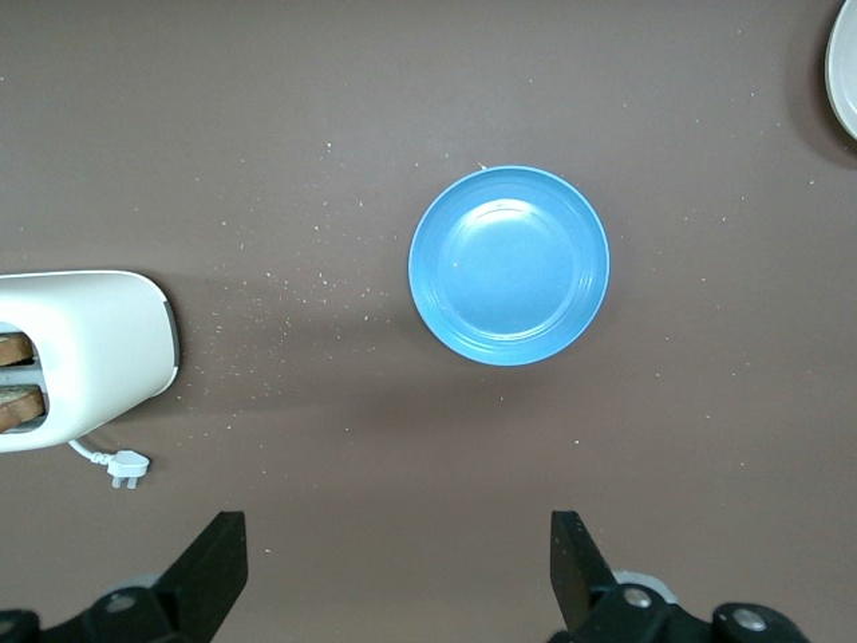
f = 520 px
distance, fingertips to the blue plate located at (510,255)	39.9 cm.
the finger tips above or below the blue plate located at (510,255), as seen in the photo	Below.
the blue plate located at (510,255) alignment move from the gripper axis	Right 8.8 cm; up 10.3 cm.
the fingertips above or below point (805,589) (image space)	Above.
